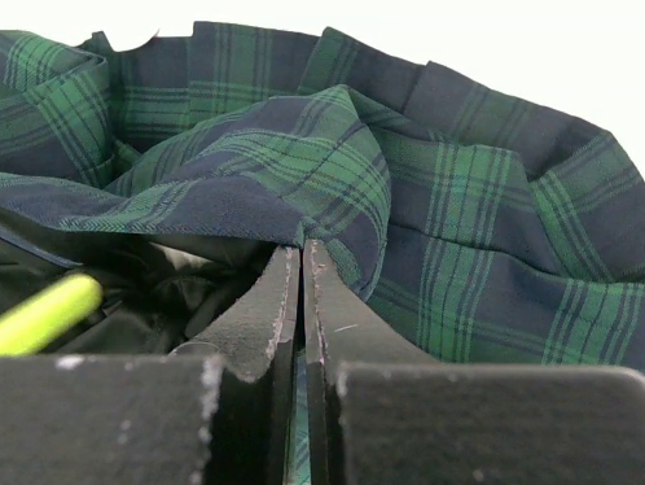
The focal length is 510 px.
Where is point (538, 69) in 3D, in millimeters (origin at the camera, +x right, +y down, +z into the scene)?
(124, -99, 293)

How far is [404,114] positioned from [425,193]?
0.054 meters

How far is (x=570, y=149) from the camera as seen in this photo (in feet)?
0.970

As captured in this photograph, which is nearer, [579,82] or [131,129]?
[579,82]

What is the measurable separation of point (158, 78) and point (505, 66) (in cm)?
23.8

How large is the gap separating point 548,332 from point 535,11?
18.5 cm

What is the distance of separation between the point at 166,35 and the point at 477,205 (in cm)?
25.0

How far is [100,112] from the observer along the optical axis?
0.355m

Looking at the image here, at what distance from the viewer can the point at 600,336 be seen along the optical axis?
292mm

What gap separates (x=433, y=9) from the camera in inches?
12.11

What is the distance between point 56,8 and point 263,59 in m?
0.194

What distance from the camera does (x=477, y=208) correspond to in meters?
0.295

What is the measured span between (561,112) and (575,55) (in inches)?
1.27

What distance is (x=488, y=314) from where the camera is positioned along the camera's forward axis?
302 millimetres

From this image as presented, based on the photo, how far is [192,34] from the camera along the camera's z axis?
34.8 cm

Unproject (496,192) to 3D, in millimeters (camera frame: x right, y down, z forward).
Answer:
(99, -29, 292)

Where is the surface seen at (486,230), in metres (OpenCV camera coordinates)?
(0.094, -0.007, 0.296)

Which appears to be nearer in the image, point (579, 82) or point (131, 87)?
point (579, 82)

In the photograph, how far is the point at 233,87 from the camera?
1.118ft

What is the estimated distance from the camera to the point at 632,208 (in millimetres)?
288
